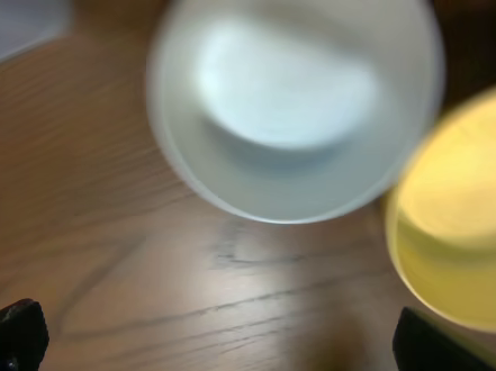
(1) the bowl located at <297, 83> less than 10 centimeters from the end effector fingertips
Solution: No.
